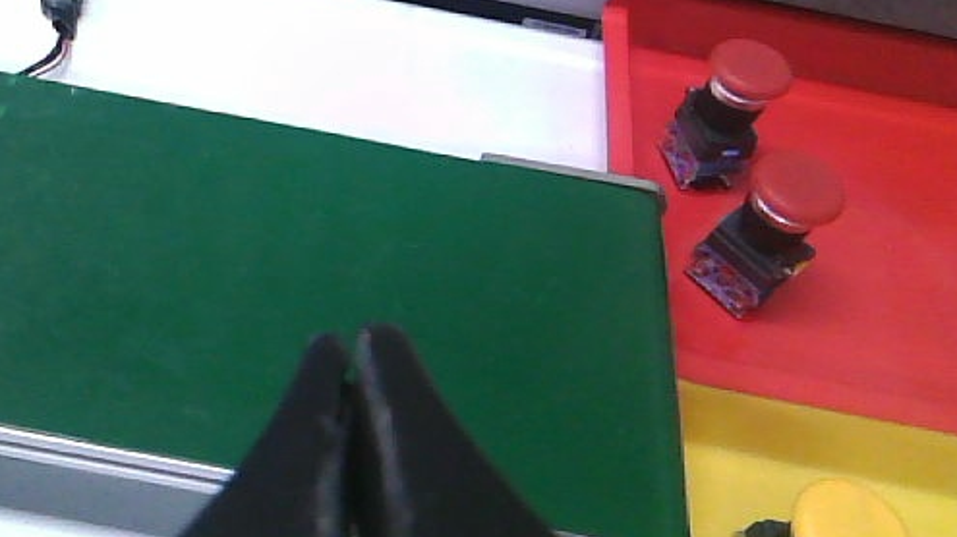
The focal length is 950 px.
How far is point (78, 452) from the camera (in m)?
0.303
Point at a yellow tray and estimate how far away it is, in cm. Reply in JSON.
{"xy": [756, 449], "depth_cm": 39.1}
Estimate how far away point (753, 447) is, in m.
0.391
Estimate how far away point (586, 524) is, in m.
0.302
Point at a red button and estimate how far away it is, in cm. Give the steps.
Pixel: (749, 66)
Endpoints: (712, 51), (786, 88)
Span in the image = sqrt((786 - 712)^2 + (88 - 51)^2) = 83 px
Actual span: about 3.6 cm
Distance = focal length * actual span / span in the image = 950 * 3.6 / 83 = 41.2 cm
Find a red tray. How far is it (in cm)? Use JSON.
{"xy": [869, 333], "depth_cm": 43.8}
